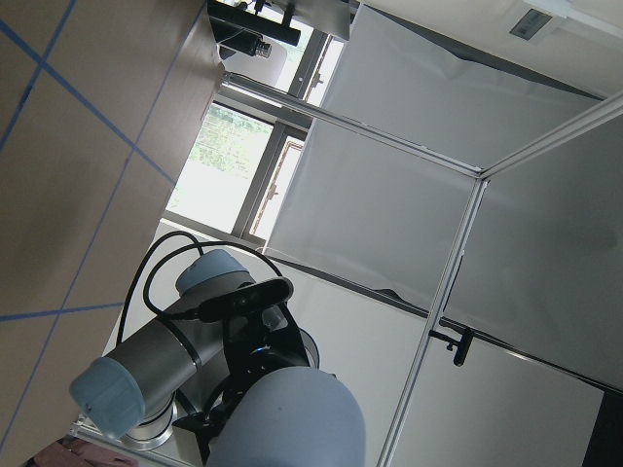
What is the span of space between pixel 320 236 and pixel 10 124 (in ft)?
7.228

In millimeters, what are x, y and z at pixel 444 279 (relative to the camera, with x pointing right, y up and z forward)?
(412, -138, 1403)

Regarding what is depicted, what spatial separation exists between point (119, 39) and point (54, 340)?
66.0 centimetres

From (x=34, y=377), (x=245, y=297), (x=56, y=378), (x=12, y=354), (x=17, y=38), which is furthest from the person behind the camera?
(x=56, y=378)

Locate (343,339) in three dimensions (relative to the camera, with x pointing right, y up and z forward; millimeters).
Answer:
(184, -607, 2642)

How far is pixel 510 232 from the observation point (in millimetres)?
2809

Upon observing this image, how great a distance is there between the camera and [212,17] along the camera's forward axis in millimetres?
1184

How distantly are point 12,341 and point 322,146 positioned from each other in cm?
220.0

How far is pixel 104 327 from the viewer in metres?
1.287

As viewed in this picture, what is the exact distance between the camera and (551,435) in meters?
2.642

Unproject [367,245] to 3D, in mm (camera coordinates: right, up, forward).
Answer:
(343, -63, 2774)

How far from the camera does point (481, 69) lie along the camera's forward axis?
296.3cm

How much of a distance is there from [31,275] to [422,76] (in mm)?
2685

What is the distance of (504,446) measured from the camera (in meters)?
2.624

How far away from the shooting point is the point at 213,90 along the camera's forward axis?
4.680ft

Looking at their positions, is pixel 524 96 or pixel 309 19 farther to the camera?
pixel 524 96

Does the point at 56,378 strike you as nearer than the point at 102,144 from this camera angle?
No

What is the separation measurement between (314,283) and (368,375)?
0.616 meters

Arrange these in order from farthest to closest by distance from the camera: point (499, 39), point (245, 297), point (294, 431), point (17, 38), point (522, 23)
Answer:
point (499, 39) → point (522, 23) → point (17, 38) → point (245, 297) → point (294, 431)

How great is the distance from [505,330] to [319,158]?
5.089 ft

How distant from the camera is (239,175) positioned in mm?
2974

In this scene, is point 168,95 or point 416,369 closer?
point 168,95

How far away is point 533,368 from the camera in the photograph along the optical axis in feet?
8.766
